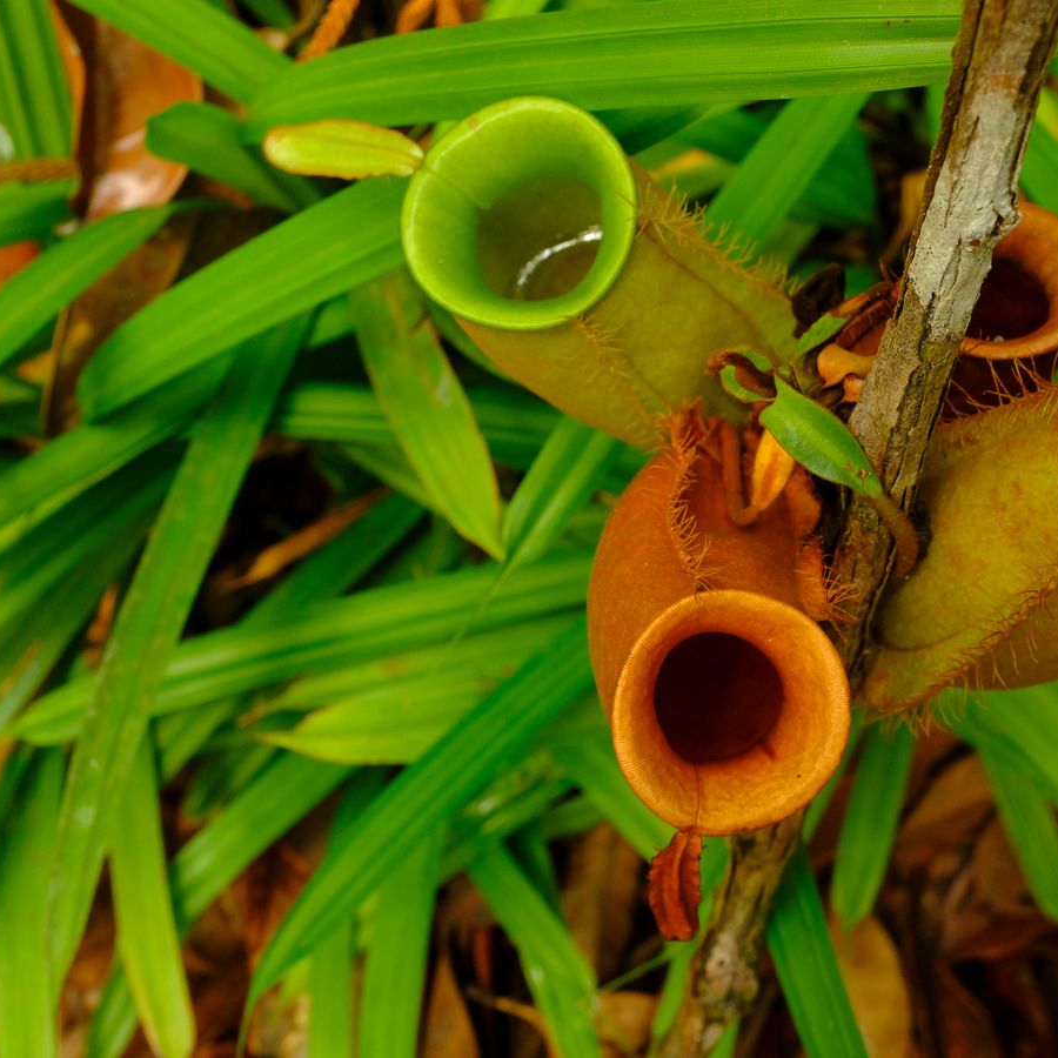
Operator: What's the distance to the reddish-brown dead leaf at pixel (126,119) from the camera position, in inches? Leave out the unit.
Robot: 6.9
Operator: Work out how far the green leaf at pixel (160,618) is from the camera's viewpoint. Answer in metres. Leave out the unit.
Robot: 0.156
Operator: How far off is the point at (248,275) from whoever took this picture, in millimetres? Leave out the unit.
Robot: 143
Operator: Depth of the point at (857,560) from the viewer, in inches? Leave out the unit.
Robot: 3.9
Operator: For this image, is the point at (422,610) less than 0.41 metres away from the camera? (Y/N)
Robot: Y
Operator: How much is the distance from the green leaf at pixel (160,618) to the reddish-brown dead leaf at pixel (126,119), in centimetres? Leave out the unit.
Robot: 7.6
